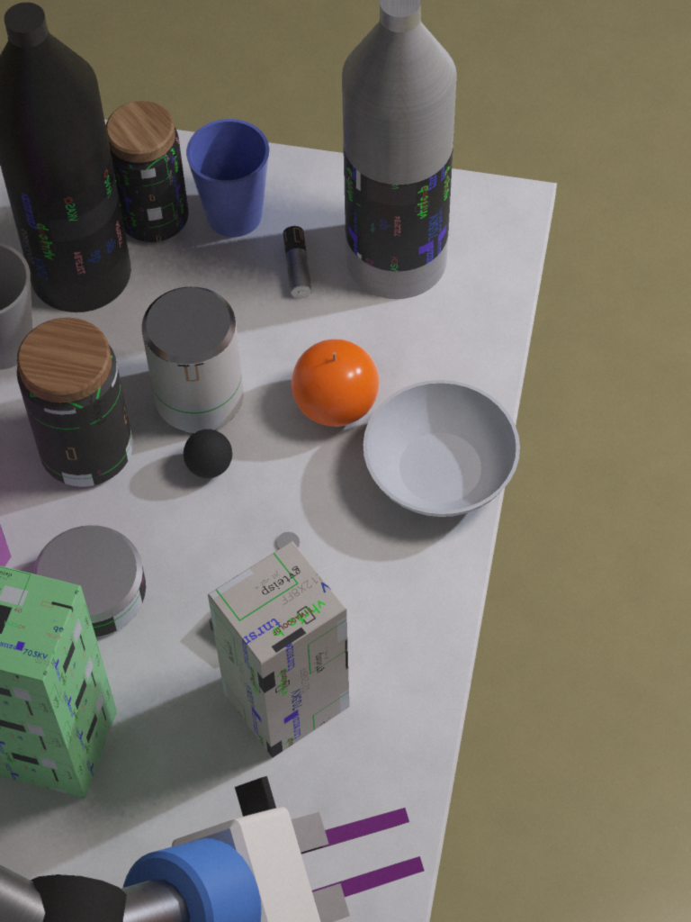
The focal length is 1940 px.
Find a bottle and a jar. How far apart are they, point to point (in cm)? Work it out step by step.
Bottle: at (398, 154), depth ≈ 149.4 cm
Jar: at (75, 402), depth ≈ 146.3 cm
Difference in the image plane ≈ 31.1 cm
Depth difference = 149.4 − 146.3 = 3.1 cm
Straight-line distance = √(difference in the image plane² + depth difference²) = √(31.1² + 3.1²) = 31.3 cm
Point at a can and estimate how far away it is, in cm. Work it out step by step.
Location: (193, 358)
Opposite edges: (148, 366), (239, 351)
Size in the image = √((239 − 148)² + (366 − 351)²) = 92 px
Physical size ≈ 7.3 cm
Distance from the camera = focal length × physical size ÷ size in the image = 1940 × 7.3 ÷ 92 = 153.9 cm
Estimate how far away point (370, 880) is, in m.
1.171
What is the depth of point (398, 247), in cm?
159.6
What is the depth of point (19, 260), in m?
1.577
